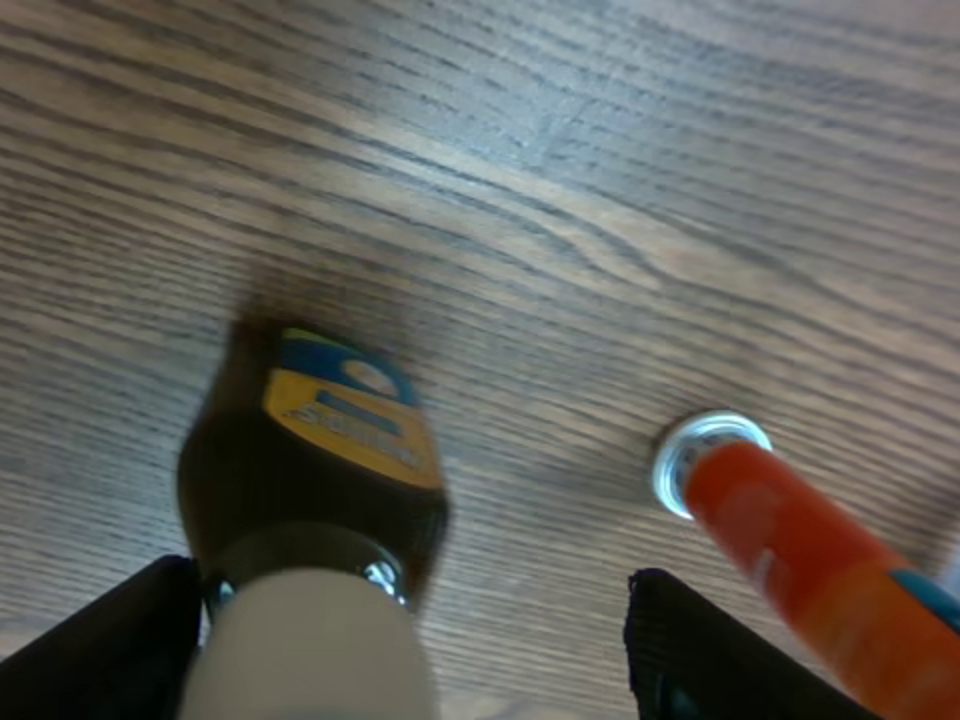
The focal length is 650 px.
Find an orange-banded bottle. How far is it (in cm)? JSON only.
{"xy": [919, 659], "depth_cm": 11.2}
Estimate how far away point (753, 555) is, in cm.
15.1
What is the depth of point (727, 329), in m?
0.177
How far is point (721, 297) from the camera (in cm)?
17.3
